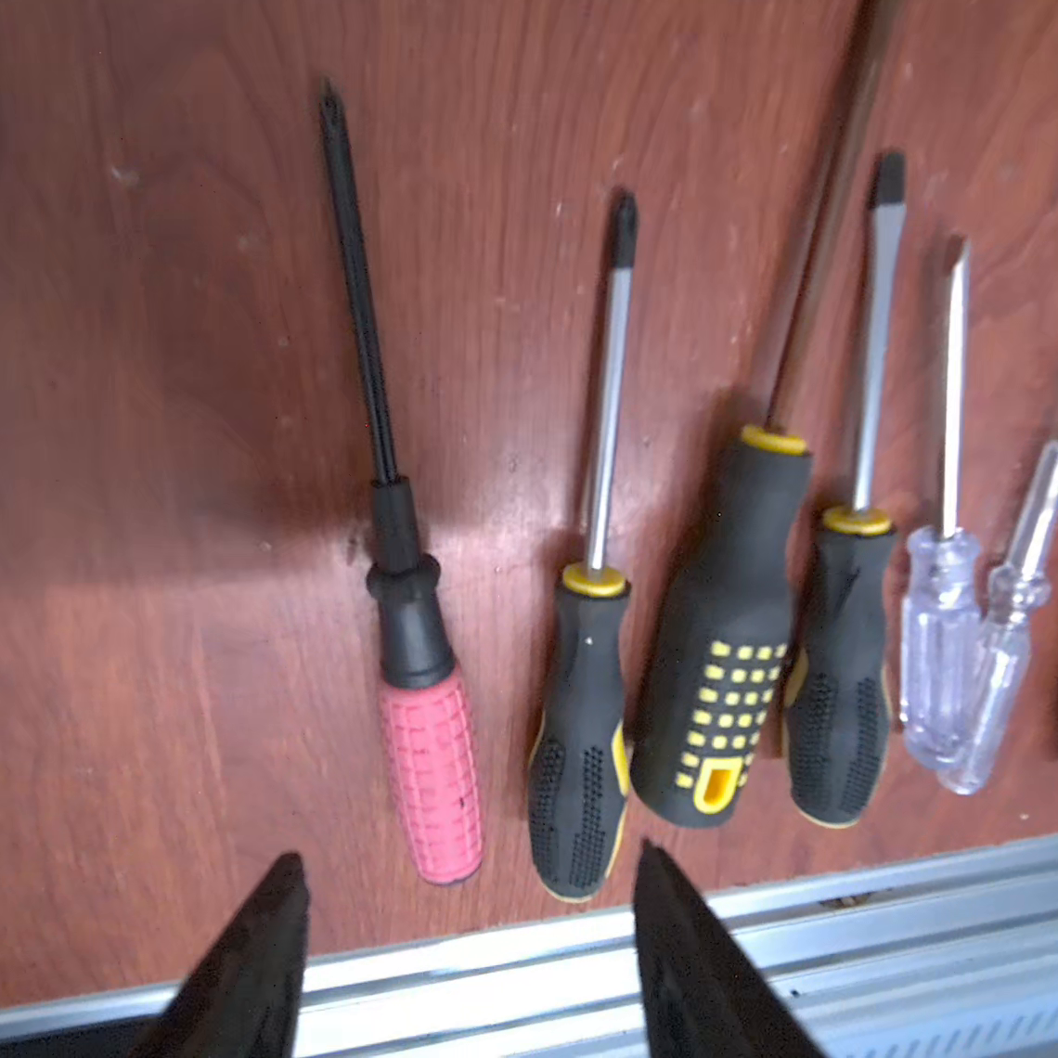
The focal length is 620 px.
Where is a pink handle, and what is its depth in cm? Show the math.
Location: (425, 716)
Opposite edges: (392, 786), (475, 773)
Size in the image = sqrt((475 - 392)^2 + (786 - 773)^2) = 84 px
Actual size: about 1.9 cm
Distance = focal length * actual size / size in the image = 620 * 1.9 / 84 = 14.0 cm
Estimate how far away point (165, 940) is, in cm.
17.3
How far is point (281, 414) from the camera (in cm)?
12.7
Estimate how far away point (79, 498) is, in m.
0.13
